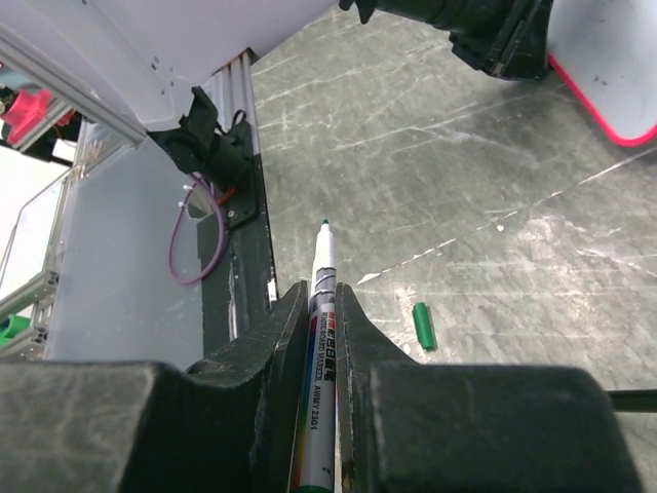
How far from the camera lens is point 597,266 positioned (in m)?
0.322

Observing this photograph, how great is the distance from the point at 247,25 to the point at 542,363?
71.6cm

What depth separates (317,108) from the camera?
0.589m

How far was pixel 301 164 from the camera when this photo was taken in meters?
0.556

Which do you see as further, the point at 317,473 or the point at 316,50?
the point at 316,50

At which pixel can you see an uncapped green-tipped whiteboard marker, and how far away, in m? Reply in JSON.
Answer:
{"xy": [326, 262], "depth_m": 0.165}

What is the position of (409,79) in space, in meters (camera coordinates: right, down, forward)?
(0.094, -0.211, 0.516)

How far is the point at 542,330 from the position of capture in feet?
1.064

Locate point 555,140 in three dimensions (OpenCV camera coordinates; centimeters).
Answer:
(21.0, -10.0, 38.3)

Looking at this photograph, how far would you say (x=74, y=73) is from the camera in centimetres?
71.0

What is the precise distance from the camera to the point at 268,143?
2.017 ft

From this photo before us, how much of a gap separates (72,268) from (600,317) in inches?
33.60

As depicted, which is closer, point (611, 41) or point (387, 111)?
point (611, 41)

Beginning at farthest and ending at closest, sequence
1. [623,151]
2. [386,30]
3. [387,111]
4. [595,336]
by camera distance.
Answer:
[386,30]
[387,111]
[623,151]
[595,336]

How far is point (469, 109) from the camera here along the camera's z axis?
0.448 meters

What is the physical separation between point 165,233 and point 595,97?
0.602 metres

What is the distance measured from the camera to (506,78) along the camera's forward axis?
0.385m
